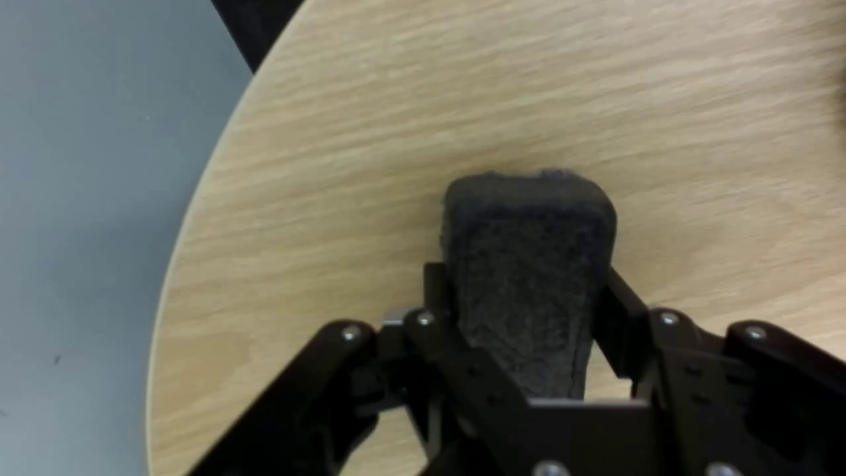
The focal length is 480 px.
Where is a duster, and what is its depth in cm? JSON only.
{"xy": [529, 277], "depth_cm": 14.5}
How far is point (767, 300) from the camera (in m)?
0.185
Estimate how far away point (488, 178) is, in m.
0.154
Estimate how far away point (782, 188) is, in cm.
16.7
